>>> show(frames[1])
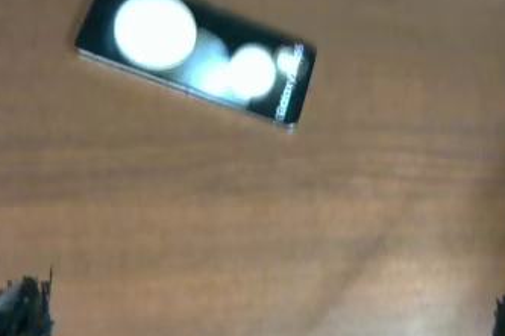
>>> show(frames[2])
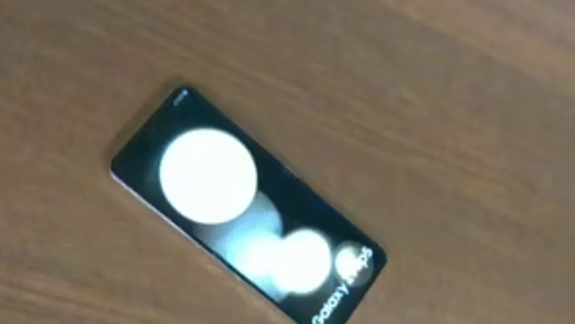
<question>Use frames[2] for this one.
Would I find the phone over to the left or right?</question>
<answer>left</answer>
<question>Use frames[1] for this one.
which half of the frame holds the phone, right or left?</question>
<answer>left</answer>
